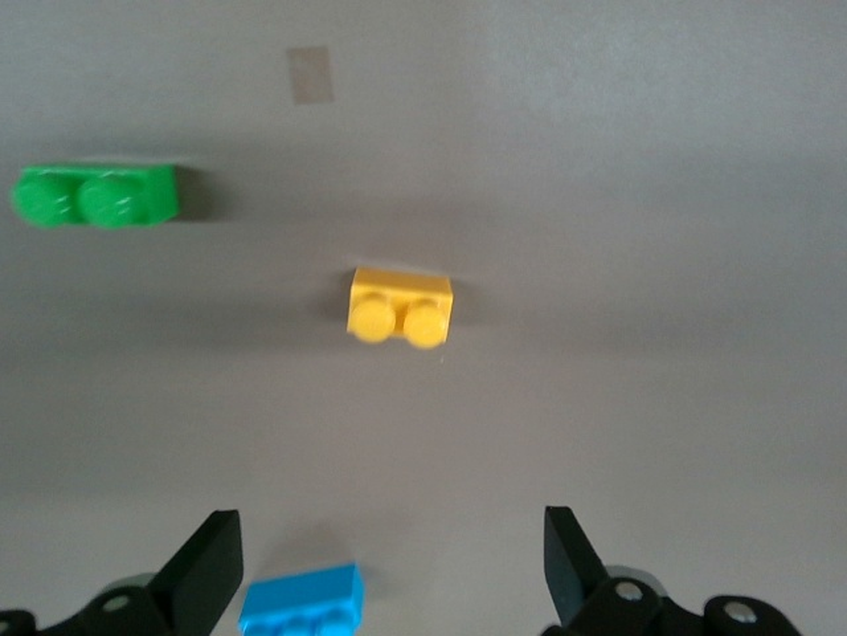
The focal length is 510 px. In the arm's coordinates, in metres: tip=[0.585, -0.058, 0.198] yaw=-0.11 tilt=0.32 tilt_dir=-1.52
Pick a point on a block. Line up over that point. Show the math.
Block: pixel (392, 304)
Spot straight below the gripper: (395, 326)
Offset right in the image ≈ -0.001 m
Offset up in the image ≈ 0.009 m
Image right, in the arm's axes = (cos(yaw), sin(yaw)) = (cos(-0.11), sin(-0.11)) = (0.994, -0.110)
Image up, in the arm's axes = (-sin(yaw), cos(yaw)) = (0.110, 0.994)
Move = offset right * image right + offset up * image up = -0.001 * (0.994, -0.110) + 0.009 * (0.110, 0.994) = (0.000, 0.009) m
Target = tip + move = (0.585, -0.058) + (0.000, 0.009) = (0.585, -0.049) m
Distance to move = sqrt(0.000^2 + 0.009^2) = 0.009 m
Lined up to begin with (within 0.02 m)? 0.009 < 0.02, so yes
